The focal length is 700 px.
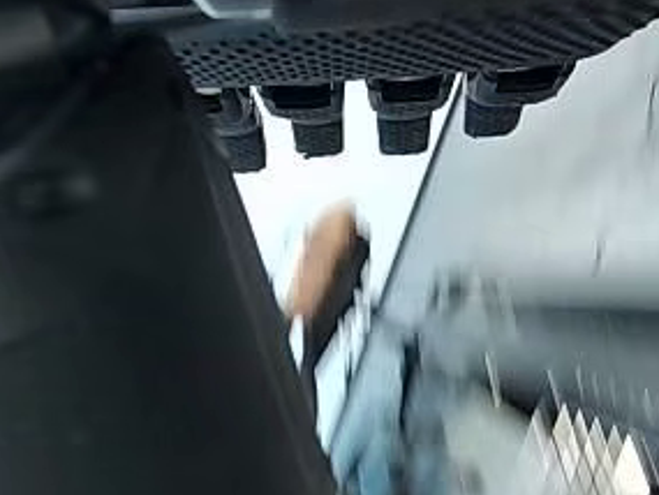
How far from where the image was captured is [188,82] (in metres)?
0.067

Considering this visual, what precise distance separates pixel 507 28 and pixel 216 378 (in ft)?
0.163

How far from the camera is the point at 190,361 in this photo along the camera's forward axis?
0.197ft

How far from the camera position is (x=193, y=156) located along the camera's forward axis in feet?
0.206

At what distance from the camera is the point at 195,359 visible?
6.1cm

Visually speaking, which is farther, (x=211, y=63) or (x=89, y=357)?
(x=211, y=63)

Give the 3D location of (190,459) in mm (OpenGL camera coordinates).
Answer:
(-12, -19, -62)

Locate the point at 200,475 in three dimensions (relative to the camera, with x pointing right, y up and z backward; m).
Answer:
(-0.012, -0.021, -0.063)

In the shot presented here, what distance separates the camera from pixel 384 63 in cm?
9.5

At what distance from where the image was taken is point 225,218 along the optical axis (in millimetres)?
64

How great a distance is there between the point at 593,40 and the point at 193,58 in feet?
0.160

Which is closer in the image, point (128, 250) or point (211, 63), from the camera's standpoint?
point (128, 250)

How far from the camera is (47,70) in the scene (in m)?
0.054

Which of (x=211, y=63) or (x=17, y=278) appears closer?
(x=17, y=278)

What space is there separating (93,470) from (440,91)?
0.276 feet

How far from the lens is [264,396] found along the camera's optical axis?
6.6 centimetres

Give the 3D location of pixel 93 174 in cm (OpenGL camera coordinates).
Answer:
(-1.8, 0.6, -5.4)

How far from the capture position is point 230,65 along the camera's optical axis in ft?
0.303

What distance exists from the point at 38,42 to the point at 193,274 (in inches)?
0.84
